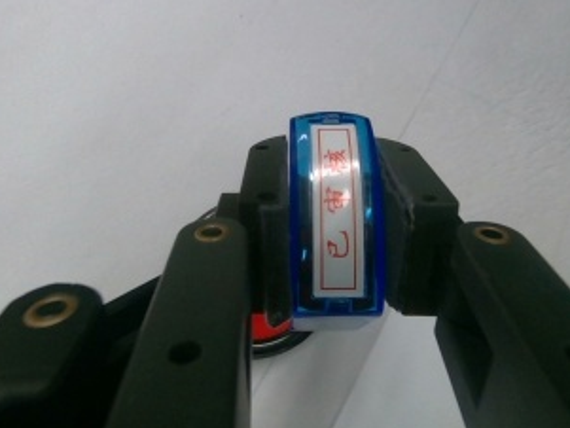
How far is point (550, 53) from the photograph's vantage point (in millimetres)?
240

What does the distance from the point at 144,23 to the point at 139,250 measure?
141 millimetres

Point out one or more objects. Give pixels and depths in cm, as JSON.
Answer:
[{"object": "blue-framed stamp", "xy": [336, 213], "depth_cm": 7.9}]

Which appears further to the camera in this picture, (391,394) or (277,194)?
(391,394)

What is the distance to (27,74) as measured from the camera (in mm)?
228

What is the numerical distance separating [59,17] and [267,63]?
0.417 ft

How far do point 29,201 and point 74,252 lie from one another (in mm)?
36

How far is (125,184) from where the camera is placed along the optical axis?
0.20 meters

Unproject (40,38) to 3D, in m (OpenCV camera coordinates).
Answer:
(-0.139, -0.100, 0.238)

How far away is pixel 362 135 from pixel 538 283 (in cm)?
4.2

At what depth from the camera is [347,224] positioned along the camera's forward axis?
3.13 inches

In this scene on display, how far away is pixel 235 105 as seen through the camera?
221 mm

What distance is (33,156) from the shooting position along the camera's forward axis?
207mm

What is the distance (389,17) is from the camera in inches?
9.80

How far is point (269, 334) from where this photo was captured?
0.16 m

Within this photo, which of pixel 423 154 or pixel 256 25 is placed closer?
pixel 423 154

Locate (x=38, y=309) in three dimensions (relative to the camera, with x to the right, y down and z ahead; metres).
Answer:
(-0.034, 0.013, 0.058)

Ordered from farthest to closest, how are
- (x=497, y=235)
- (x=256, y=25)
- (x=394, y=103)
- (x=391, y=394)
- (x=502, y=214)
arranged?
1. (x=256, y=25)
2. (x=394, y=103)
3. (x=502, y=214)
4. (x=391, y=394)
5. (x=497, y=235)
